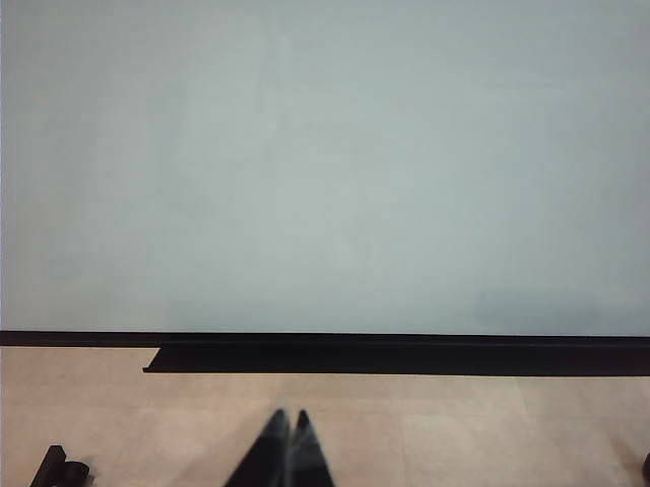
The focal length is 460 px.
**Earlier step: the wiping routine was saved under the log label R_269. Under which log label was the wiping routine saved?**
The wiping routine was saved under the log label R_269.

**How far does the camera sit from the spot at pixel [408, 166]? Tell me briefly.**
Estimated at 44.9 centimetres.

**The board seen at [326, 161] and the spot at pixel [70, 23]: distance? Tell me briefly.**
Approximately 24.7 centimetres.

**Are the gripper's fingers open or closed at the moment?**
The gripper looks closed, with its finger tips close together.

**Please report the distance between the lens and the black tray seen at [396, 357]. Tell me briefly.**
50.5 centimetres, roughly.

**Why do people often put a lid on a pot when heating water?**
A lid keeps heat in, so the water boils sooner.

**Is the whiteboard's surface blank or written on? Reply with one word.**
Blank

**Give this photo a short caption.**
Whiteboard with a black ledge on a beige wall

